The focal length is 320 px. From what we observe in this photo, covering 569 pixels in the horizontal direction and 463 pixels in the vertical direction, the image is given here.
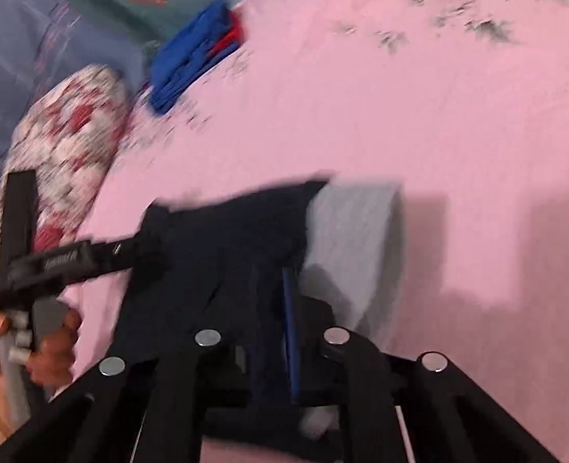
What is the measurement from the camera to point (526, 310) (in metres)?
0.114

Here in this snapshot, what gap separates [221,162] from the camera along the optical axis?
333 mm

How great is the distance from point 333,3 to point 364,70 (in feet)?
0.483

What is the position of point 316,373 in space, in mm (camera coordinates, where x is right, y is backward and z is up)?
(8, -75, -36)

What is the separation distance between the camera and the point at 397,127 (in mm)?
215

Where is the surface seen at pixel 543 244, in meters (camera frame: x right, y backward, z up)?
(0.130, -0.121, -0.011)

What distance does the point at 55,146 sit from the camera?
52.1 cm

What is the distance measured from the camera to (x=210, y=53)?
43.9 centimetres

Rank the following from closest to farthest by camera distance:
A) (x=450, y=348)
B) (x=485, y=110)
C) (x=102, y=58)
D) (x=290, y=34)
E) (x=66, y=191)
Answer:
(x=450, y=348), (x=485, y=110), (x=290, y=34), (x=66, y=191), (x=102, y=58)

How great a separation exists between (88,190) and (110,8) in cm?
41.8

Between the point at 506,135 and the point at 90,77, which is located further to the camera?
the point at 90,77

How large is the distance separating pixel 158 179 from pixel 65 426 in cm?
40.0

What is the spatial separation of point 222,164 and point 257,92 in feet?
0.337

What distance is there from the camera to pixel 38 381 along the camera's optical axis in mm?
175

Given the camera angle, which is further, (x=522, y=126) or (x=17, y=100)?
(x=17, y=100)

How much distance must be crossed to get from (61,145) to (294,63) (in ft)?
1.681

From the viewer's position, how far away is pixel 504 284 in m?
0.127

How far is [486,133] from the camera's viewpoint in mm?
167

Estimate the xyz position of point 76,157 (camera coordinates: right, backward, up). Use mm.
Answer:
(-413, -521, 136)

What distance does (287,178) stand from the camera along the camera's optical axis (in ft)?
0.860

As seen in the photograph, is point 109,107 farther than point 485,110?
Yes

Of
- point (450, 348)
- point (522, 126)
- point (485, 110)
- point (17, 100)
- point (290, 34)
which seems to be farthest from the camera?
point (17, 100)

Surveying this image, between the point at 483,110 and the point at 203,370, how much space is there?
0.714 ft
